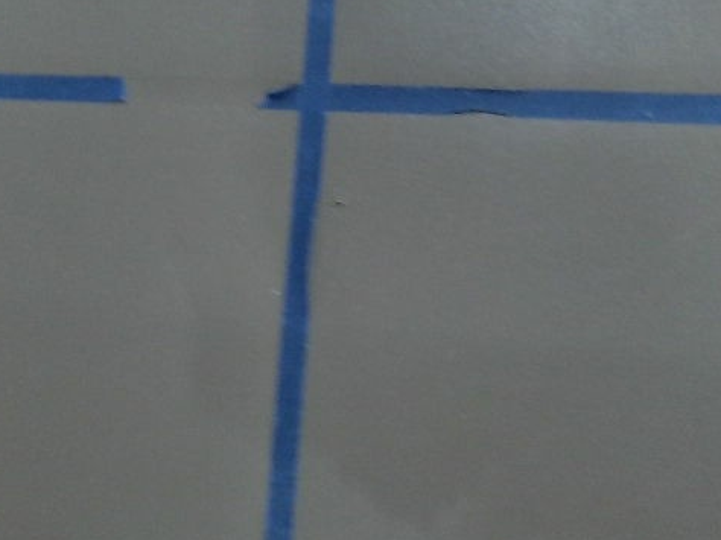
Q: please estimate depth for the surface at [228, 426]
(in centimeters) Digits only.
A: 24.2
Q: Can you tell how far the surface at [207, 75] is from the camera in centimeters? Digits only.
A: 25.6
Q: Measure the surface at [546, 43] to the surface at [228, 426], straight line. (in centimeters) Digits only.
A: 17.0
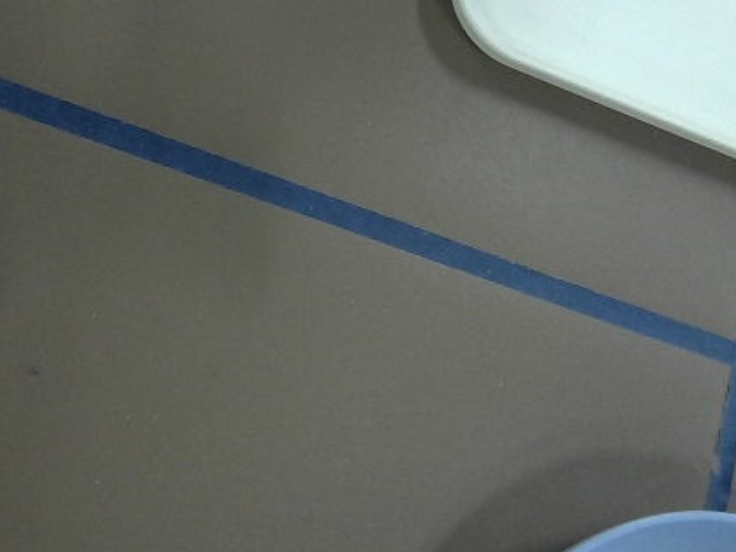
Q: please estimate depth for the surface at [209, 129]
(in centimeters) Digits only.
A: 27.7
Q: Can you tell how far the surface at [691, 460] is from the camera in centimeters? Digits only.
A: 31.7
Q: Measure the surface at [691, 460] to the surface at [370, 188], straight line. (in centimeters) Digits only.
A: 16.1
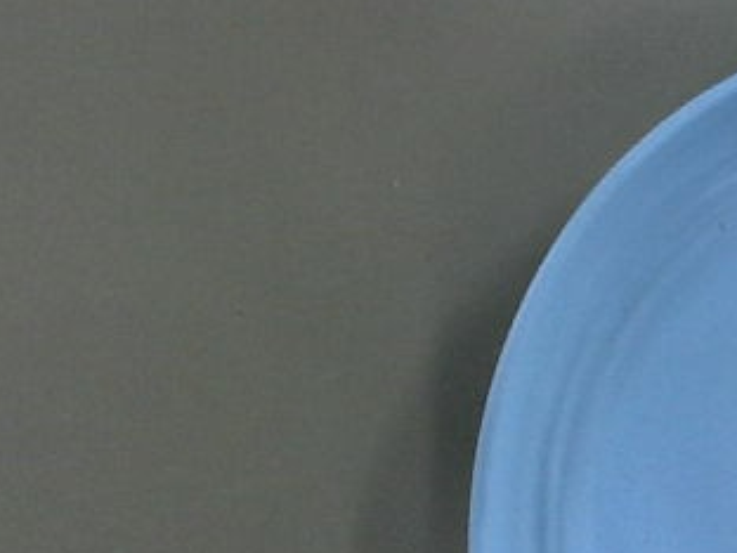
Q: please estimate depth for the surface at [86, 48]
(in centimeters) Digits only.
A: 22.4
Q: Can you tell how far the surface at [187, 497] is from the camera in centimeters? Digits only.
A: 21.9
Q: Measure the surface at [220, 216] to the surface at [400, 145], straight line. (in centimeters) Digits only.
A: 4.0
